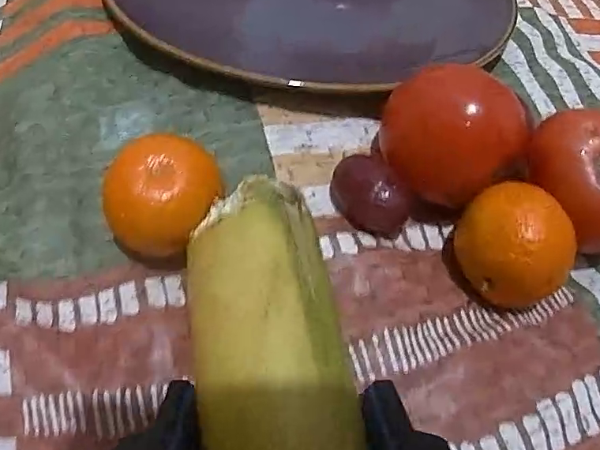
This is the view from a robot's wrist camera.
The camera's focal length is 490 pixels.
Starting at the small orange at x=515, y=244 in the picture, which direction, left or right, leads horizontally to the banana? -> left
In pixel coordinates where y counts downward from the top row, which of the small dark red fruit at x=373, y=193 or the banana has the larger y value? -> the banana
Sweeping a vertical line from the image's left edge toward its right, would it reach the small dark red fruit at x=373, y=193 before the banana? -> no
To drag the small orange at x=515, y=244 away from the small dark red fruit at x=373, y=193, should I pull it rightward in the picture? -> yes
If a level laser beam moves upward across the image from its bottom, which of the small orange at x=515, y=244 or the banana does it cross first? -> the banana
